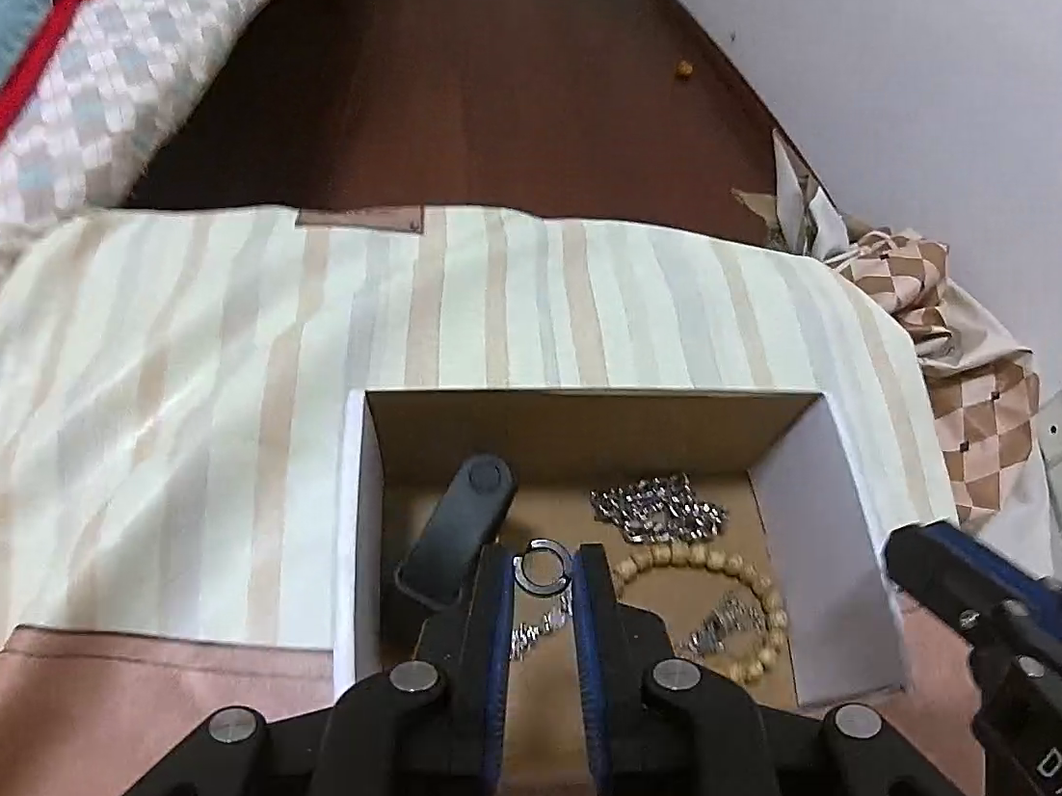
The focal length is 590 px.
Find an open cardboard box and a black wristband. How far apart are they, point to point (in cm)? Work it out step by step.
Open cardboard box: pixel (593, 418), depth ≈ 20.9 cm
Black wristband: pixel (463, 524), depth ≈ 18.3 cm
Offset in the image plane ≈ 5.4 cm
Depth offset = 20.9 − 18.3 = 2.6 cm
Distance = √(offset in the image plane² + depth offset²) = √(5.4² + 2.6²) = 6.0 cm
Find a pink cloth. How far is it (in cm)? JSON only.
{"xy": [130, 698], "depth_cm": 17.1}
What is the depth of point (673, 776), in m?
0.061
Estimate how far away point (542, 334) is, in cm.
29.4
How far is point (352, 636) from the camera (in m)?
0.142
